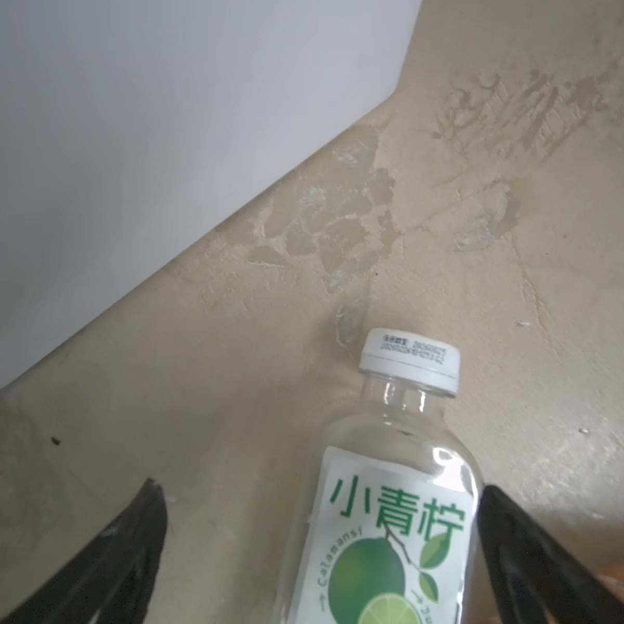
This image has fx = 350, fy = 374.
**Question:** Treating the picture as a map oriented with north at the top, which is further south: the cap at (408,356) or the lime-labelled bottle at (380,544)?
**Answer:** the lime-labelled bottle

**Question:** Is it false that the cap at (408,356) sits right of the photo's centre?
**Answer:** no

**Question:** The cap at (408,356) would fall on which page of a book spread, right or left, if the image is printed mirrored?
**Answer:** left

